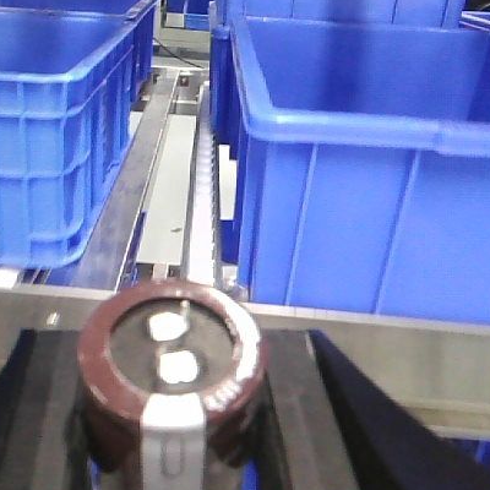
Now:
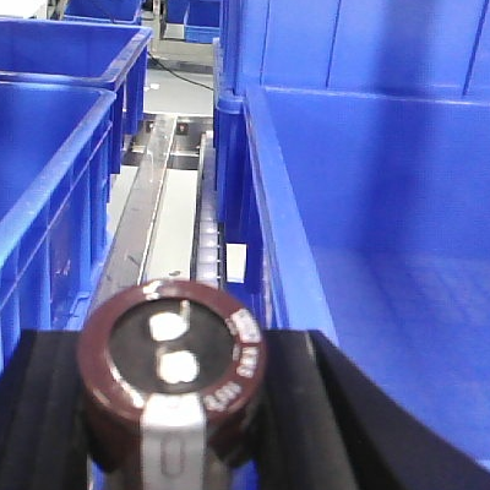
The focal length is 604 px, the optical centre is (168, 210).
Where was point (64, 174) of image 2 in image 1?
[112, 50]
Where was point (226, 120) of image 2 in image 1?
[218, 48]
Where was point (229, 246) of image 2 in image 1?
[221, 148]
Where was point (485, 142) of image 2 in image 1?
[407, 59]
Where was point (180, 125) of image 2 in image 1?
[182, 77]
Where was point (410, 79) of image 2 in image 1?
[353, 12]
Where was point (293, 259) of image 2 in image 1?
[252, 72]
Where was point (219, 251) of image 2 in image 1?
[213, 150]
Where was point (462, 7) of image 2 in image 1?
out of view
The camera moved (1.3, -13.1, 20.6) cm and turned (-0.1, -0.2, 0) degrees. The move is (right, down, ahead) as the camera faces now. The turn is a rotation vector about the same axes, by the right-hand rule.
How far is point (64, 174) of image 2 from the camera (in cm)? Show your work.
Match in image 1: (112, 50)
Lens distortion: small
Corrected for the turn = (112, 50) rotated by (0.1, 0.2, 0) degrees = (114, 49)
Shift in y = 49 − 174 = -125 px
Pixels from centre = 49 − 210 = -161 px
Depth = (focal length × move down − pixels from centre × move ahead) ÷ shift = (604 × (-13.1) − (-161) × 20.6) ÷ (-125) = (-7912.4 − (-3316.6)) ÷ (-125) = -4595.8 ÷ (-125) = 36.8 cm
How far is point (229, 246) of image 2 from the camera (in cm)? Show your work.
Match in image 1: (221, 148)
Lens distortion: small
Corrected for the turn = (221, 148) rotated by (0.1, 0.2, 0) degrees = (223, 147)
Shift in y = 147 − 246 = -99 px
Pixels from centre = 147 − 210 = -63 px
Depth = (focal length × move down − pixels from centre × move ahead) ÷ shift = (604 × (-13.1) − (-63) × 20.6) ÷ (-99) = (-7912.4 − (-1297.8)) ÷ (-99) = -6614.6 ÷ (-99) = 66.8 cm
